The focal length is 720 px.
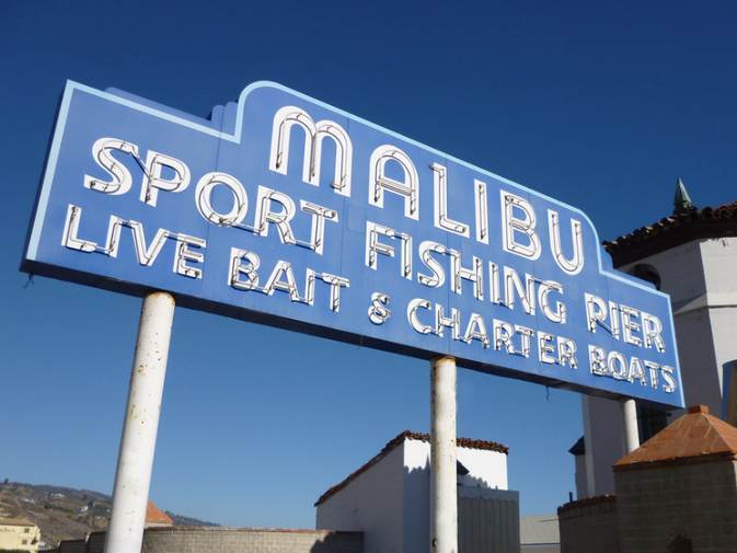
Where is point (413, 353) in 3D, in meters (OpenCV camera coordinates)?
(0.84, 1.44, 13.48)

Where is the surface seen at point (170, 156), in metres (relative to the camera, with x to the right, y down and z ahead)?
(-3.14, -1.91, 11.49)

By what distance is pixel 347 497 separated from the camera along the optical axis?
21.4 m

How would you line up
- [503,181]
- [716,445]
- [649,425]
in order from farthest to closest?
[649,425] → [503,181] → [716,445]

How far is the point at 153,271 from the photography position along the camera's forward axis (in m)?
10.8

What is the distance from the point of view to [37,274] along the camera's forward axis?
1024 cm

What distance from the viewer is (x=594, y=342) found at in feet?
52.9

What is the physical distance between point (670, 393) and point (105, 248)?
13666 millimetres

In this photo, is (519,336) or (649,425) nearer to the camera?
(519,336)

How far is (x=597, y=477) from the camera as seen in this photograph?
21257 millimetres

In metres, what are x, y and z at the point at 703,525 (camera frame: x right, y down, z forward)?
(5.08, 3.77, 10.77)

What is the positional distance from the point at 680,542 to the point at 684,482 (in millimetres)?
917

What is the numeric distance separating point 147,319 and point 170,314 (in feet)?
1.13

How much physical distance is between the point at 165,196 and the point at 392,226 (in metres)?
4.43

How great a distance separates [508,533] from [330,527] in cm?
634

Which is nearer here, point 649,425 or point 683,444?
point 683,444

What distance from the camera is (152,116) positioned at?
37.9 ft

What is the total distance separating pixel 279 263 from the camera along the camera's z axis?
1201 cm

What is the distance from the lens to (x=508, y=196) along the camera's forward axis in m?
16.1

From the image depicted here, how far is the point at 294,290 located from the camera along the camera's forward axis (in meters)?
12.0

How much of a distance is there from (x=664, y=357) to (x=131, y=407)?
13.1 m

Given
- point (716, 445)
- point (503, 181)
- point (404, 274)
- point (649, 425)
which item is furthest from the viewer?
point (649, 425)

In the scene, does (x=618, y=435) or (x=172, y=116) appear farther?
(x=618, y=435)
